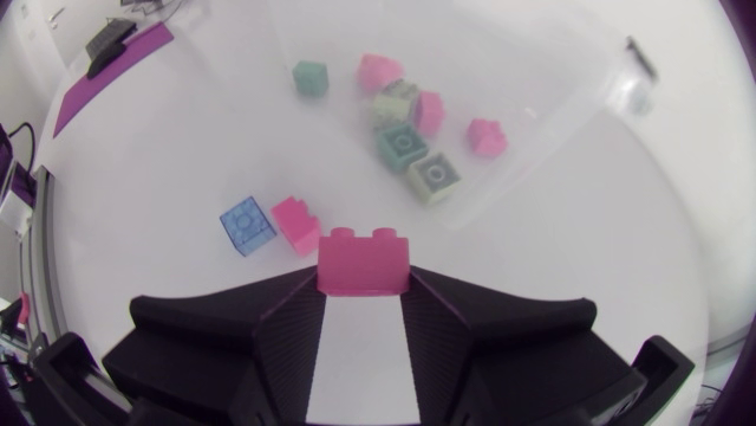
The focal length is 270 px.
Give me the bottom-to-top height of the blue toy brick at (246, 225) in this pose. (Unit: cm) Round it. 2 centimetres
